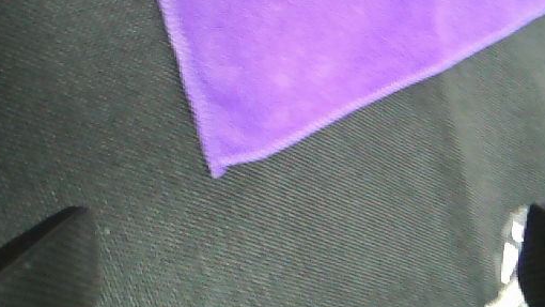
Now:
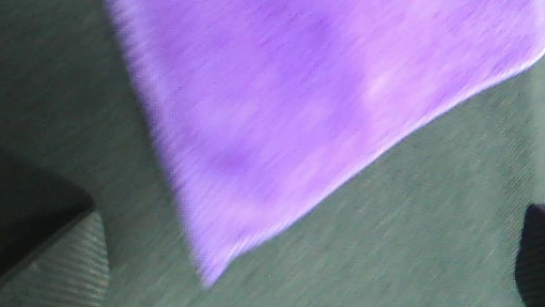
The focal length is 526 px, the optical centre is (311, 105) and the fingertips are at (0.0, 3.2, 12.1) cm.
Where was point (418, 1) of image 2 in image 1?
[350, 19]
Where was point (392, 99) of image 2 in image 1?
[337, 83]
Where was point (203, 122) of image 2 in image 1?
[210, 74]
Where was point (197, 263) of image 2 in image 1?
[207, 162]
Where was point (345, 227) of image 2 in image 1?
[310, 170]
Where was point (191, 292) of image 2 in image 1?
[204, 180]
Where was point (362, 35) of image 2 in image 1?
[311, 37]
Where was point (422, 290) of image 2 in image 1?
[377, 238]
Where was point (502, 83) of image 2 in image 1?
[424, 83]
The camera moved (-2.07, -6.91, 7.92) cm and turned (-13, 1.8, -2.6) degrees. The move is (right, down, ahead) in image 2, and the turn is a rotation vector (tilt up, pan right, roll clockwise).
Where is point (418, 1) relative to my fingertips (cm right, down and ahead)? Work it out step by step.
In image 1: (350, 19)
Lens distortion: small
Corrected for the turn = (350, 19) rotated by (13, -1.8, 2.6) degrees = (342, -109)
Shift in y = -109 - 1 = -110 px
Pixels from centre = -109 - 105 = -214 px
Depth = (focal length · move down - pixels from centre · move ahead) / shift = (526 · (-6.91) - (-214) · 7.92) / (-110) = (-3634.66 - (-1694.88)) / (-110) = -1939.78 / (-110) = 17.6 cm
Right of the camera = (x - centre x) · depth / focal length = (418 - 311) · 17.6 / 526 = 3.6 cm
Down from the camera = (y - centre y) · depth / focal length = (1 - 105) · 17.6 / 526 = -3.5 cm
Offset = (right, down, depth) - fingertips = (3.6, -3.5, 17.6) - (0.0, 3.2, 12.1) = (3.6, -6.7, 5.5) cm
Would the fingertips close on that exact spot? no
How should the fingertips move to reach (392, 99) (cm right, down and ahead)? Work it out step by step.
In image 1: (337, 83)
Lens distortion: small
Corrected for the turn = (337, 83) rotated by (13, -1.8, 2.6) degrees = (325, -39)
Shift in y = -39 - 99 = -138 px
Pixels from centre = -39 - 105 = -144 px
Depth = (focal length · move down - pixels from centre · move ahead) / shift = (526 · (-6.91) - (-144) · 7.92) / (-138) = (-3634.66 - (-1140.48)) / (-138) = -2494.18 / (-138) = 18.1 cm
Right of the camera = (x - centre x) · depth / focal length = (392 - 311) · 18.1 / 526 = 2.8 cm
Down from the camera = (y - centre y) · depth / focal length = (99 - 105) · 18.1 / 526 = -0.2 cm
Offset = (right, down, depth) - fingertips = (2.8, -0.2, 18.1) - (0.0, 3.2, 12.1) = (2.8, -3.4, 6.0) cm
Would the fingertips close on that exact spot? no
